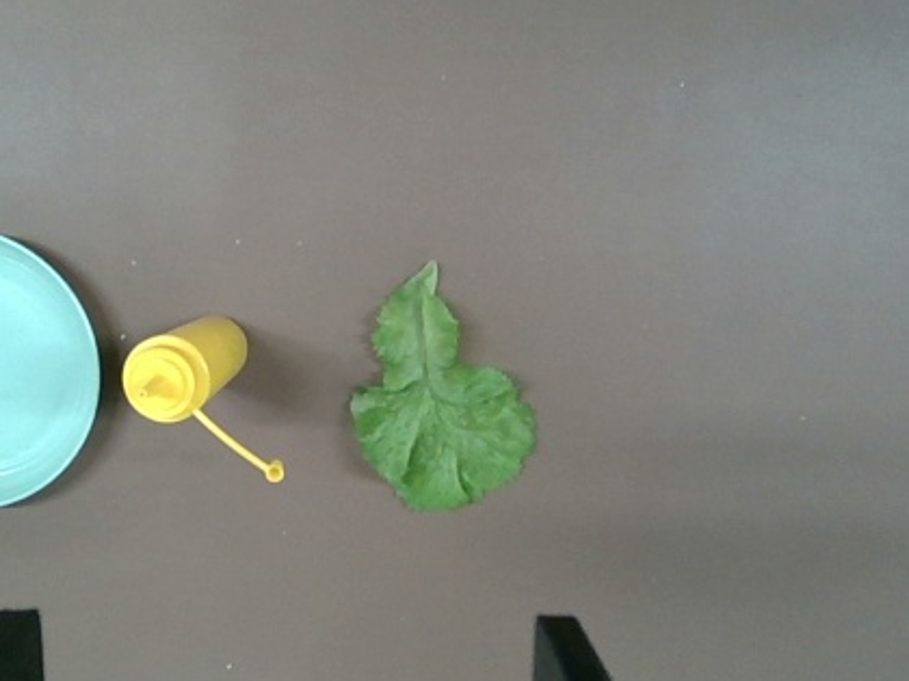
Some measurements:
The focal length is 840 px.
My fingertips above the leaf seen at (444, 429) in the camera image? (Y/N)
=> N.
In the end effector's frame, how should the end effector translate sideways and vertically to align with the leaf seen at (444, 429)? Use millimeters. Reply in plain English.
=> The sideways and vertical offset from the gripper's axis to the leaf seen at (444, 429) is 79 millimeters right and 57 millimeters down.
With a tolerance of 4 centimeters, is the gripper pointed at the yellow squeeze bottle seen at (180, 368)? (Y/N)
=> N
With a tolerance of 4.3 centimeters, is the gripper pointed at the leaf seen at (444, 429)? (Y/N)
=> N
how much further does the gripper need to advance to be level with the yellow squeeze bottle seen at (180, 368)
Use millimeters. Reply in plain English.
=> Measured along the approach axis, the fingertips are short of the yellow squeeze bottle seen at (180, 368) by 278 millimeters.
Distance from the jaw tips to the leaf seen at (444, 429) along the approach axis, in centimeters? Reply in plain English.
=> To be level with the leaf seen at (444, 429), the gripper must still advance 41.0 centimeters.
